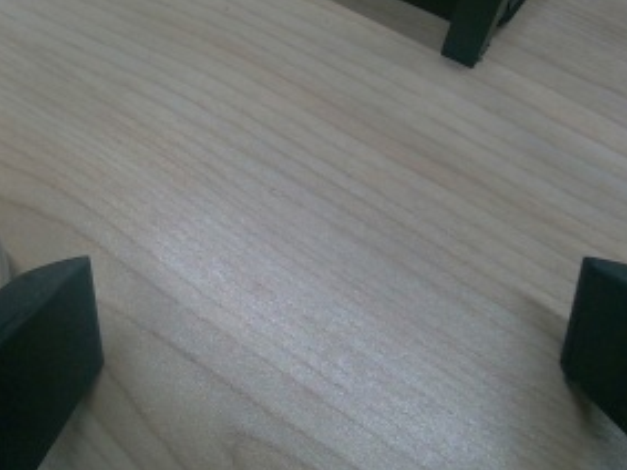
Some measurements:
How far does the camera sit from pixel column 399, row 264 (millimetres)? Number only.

108

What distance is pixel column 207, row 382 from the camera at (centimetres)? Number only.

9.4

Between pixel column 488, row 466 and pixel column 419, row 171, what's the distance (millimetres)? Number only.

66

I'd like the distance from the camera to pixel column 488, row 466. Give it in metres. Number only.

0.090

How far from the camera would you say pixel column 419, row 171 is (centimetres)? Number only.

12.0

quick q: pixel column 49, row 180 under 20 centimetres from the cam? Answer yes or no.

yes

